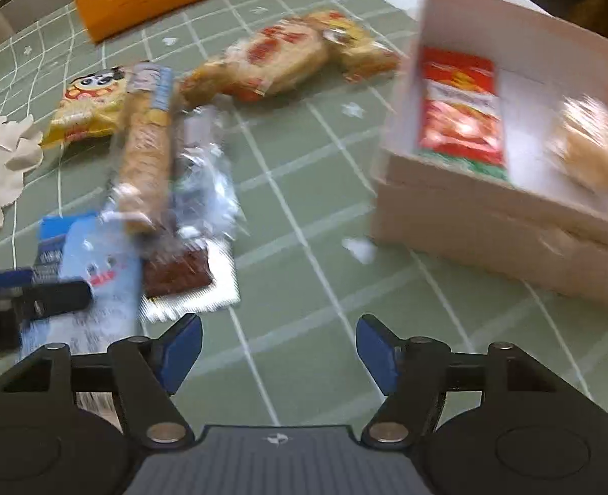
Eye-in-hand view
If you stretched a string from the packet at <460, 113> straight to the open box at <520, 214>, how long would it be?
118 mm.
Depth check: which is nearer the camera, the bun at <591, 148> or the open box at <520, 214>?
The open box.
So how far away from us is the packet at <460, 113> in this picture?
231 mm.
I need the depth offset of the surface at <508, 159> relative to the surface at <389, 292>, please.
30 mm.
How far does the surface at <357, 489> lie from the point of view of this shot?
46 mm.
